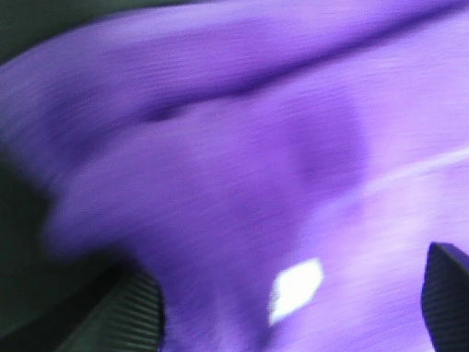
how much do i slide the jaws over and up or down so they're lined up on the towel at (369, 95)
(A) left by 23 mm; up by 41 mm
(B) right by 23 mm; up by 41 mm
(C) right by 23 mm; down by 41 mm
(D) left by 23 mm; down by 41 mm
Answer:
(B) right by 23 mm; up by 41 mm
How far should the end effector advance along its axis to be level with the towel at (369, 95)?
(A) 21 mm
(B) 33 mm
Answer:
(B) 33 mm
